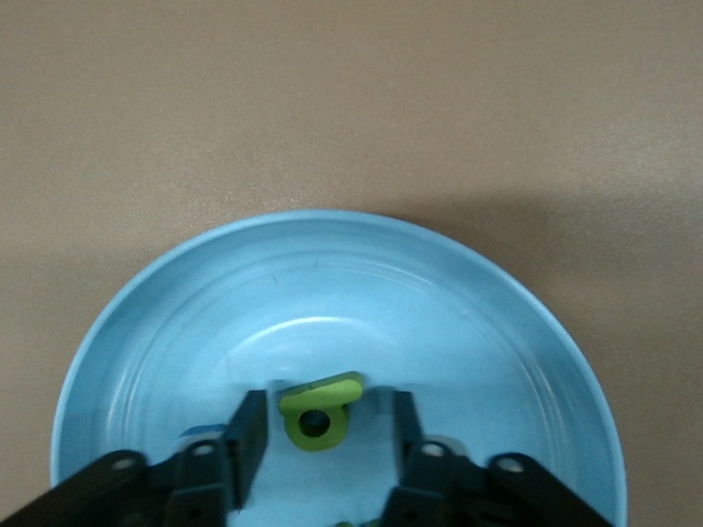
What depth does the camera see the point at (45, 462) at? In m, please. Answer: about 0.187 meters
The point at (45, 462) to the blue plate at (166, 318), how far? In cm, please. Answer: about 9.7 centimeters
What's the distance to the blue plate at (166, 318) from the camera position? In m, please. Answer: about 0.161 meters
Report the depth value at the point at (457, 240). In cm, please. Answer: about 16.1 centimeters
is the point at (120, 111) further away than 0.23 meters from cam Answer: nope
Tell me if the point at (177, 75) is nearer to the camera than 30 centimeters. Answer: yep
